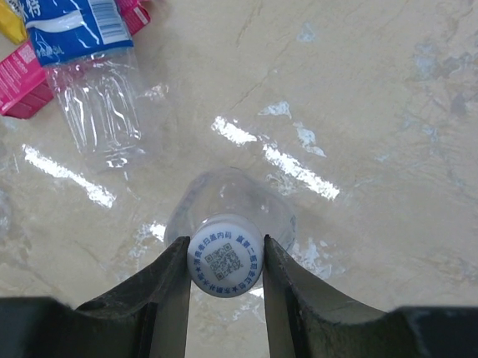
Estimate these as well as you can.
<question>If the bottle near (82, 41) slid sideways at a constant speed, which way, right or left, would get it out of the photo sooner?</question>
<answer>left</answer>
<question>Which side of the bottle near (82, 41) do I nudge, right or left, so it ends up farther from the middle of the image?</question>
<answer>right</answer>
